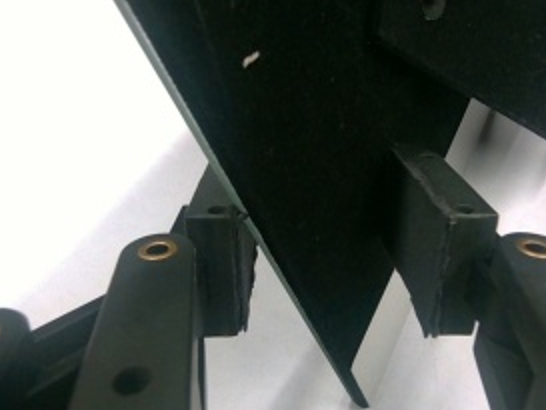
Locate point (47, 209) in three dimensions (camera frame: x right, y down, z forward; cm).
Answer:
(-8.8, 0.1, 17.3)

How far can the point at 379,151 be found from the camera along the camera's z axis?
0.10m

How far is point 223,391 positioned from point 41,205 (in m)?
0.10

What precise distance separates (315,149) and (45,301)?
0.12 m

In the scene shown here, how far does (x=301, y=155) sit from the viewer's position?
0.08 meters

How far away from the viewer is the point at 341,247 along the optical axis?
3.79 inches

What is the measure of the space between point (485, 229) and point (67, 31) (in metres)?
0.25

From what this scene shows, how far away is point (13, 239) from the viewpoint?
166 millimetres

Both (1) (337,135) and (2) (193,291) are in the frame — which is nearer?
(2) (193,291)

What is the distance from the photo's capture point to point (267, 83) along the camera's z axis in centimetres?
7.5

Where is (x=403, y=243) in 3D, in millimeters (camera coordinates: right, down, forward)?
(28, 8, 91)

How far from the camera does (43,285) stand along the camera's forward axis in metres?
0.15

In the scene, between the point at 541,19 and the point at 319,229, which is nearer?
the point at 319,229

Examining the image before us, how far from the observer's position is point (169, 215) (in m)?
0.17

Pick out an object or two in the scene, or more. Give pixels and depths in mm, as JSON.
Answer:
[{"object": "panel", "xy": [313, 159], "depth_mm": 85}]

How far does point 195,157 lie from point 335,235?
0.10 meters

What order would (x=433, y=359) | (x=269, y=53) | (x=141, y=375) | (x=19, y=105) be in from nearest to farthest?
1. (x=141, y=375)
2. (x=269, y=53)
3. (x=433, y=359)
4. (x=19, y=105)

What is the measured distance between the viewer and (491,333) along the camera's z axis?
0.07 metres
